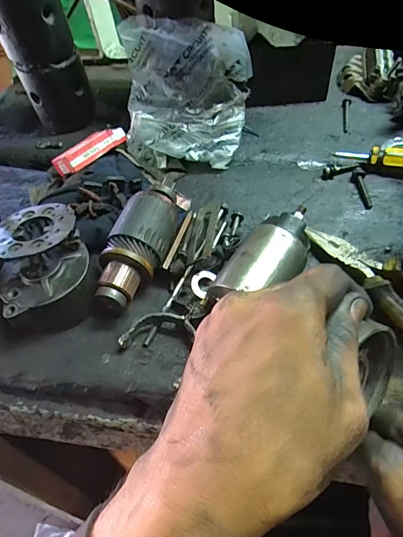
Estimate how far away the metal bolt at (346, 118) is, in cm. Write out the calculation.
Endpoints: (347, 98), (344, 133)
Physical size ≈ 4.3 cm
Size in the image = √((347 − 344)² + (133 − 98)²) = 35 px
Focal length ≈ 380 px
Distance = focal length × physical size / size in the image = 380 × 4.3 / 35 = 46.7 cm
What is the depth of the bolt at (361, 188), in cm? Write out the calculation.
Endpoints: (356, 167), (366, 209)
Physical size ≈ 4.3 cm
Size in the image = √((366 − 356)² + (209 − 167)²) = 43 px
Distance = focal length × physical size / size in the image = 380 × 4.3 / 43 = 38.0 cm
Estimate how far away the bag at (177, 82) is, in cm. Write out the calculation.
Endpoints: (164, 18), (164, 169)
Physical size ≈ 16.8 cm
Size in the image = 169 − 18 = 151 px
Distance = focal length × physical size / size in the image = 380 × 16.8 / 151 = 42.3 cm
